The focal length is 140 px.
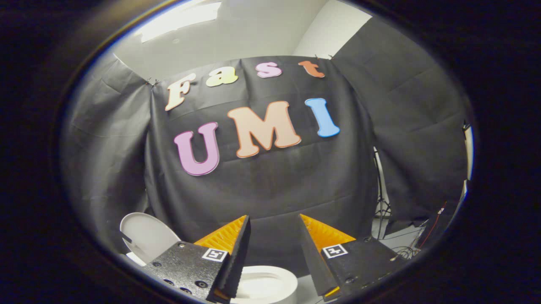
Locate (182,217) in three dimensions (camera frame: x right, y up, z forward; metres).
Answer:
(-0.497, -0.385, 0.530)

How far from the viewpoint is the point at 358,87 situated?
0.814 m

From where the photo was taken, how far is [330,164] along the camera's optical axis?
0.686m

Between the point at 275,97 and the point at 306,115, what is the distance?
22.5 cm

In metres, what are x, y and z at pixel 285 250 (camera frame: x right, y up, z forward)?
(0.055, -0.564, 0.532)

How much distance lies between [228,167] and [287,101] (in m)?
0.551

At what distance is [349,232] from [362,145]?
651mm

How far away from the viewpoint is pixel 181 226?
1.677 ft

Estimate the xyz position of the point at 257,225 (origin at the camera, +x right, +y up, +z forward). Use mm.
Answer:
(-82, -385, 562)

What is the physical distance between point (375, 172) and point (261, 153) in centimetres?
81.3

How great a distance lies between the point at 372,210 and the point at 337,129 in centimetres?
69.8

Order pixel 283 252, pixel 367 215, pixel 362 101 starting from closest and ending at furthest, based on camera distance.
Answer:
pixel 283 252, pixel 367 215, pixel 362 101

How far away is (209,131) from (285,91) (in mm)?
539

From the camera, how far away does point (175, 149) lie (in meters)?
0.663

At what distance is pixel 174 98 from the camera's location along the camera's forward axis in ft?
2.513

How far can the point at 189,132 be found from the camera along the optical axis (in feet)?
2.266

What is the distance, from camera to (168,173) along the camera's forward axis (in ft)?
1.992

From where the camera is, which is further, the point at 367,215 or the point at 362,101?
the point at 362,101

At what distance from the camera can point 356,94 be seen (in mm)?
859

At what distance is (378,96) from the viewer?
0.672 meters

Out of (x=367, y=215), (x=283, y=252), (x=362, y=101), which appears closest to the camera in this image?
(x=283, y=252)

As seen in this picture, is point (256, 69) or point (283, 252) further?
point (256, 69)

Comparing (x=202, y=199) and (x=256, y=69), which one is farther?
(x=256, y=69)
